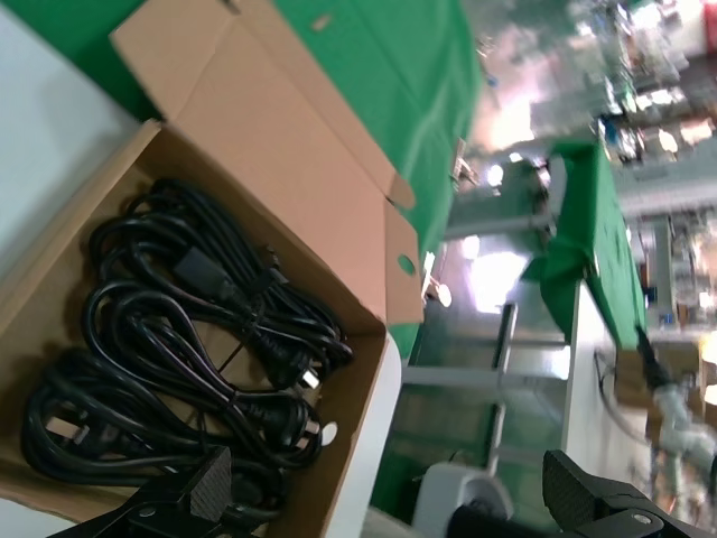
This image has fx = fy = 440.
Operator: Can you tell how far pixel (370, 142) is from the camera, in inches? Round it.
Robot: 19 in
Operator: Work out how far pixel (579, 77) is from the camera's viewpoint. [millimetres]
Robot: 4802 mm
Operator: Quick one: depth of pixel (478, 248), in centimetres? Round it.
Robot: 257 cm
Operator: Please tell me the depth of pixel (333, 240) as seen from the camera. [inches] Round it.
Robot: 15 in
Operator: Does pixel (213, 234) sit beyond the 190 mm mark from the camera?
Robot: Yep
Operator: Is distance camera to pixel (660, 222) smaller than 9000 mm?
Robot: Yep
